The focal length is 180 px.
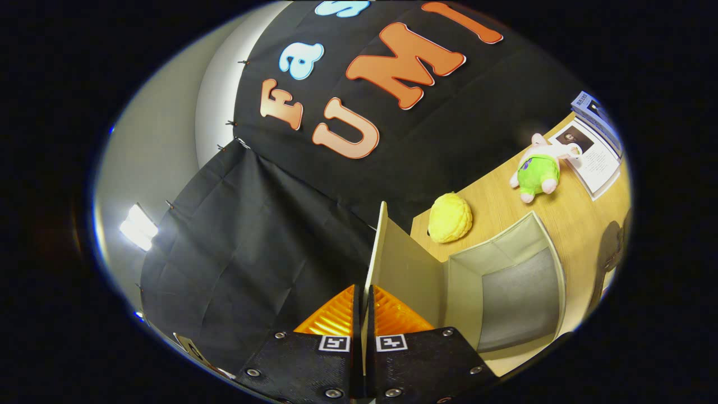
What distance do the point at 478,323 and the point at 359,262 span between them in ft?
2.520

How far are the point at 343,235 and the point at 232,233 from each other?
1.970ft

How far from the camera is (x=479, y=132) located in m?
0.523

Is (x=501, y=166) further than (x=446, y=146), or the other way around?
(x=446, y=146)

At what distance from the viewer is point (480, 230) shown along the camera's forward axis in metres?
0.477

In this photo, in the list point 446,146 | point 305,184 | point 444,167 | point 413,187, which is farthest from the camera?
point 305,184

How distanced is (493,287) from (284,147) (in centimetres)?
113.1

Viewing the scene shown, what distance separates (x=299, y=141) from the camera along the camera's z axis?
85.2 cm

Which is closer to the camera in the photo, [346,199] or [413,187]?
[413,187]

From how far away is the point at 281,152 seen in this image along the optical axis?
94.5 cm

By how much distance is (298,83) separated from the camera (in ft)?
1.909

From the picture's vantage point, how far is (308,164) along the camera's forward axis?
3.155 ft

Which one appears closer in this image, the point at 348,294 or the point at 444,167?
the point at 348,294

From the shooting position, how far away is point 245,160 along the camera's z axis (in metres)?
0.919

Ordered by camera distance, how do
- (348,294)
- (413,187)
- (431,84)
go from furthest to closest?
(413,187)
(431,84)
(348,294)

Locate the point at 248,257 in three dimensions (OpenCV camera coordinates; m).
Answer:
(-0.565, 0.268, 0.744)

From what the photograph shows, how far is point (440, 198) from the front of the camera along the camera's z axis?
0.596 meters

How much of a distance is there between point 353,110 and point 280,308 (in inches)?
42.22

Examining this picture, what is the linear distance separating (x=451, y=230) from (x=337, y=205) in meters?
0.701

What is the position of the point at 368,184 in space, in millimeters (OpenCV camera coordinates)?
(26, -146, 945)

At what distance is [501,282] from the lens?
0.964 ft

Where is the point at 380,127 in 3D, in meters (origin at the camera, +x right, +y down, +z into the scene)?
(0.067, -0.379, 0.668)

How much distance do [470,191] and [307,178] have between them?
87.9 centimetres
